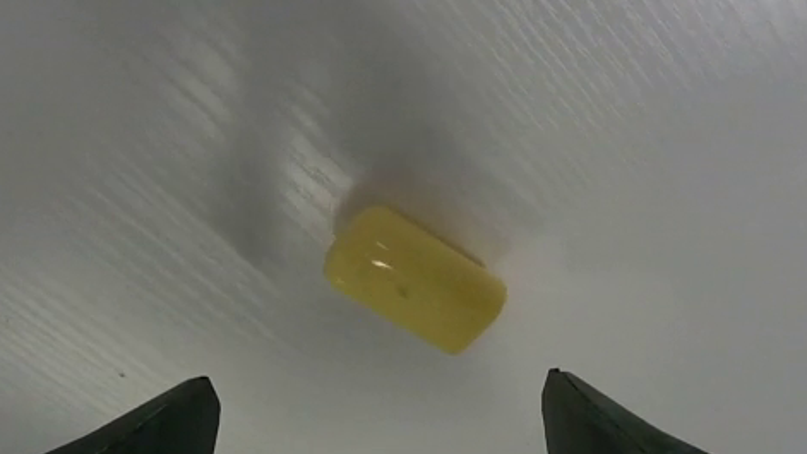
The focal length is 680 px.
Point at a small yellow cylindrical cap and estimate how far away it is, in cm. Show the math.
Location: (417, 276)
Endpoints: (338, 231), (488, 326)
Span in the image = √((488 − 338)² + (326 − 231)²) = 178 px
Real span ≈ 4.1 cm
Depth = focal length × real span / span in the image = 680 × 4.1 / 178 = 15.7 cm
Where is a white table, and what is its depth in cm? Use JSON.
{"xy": [674, 89], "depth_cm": 14.3}
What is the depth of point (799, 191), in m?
0.157
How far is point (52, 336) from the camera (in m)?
0.188
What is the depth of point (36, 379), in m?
0.199
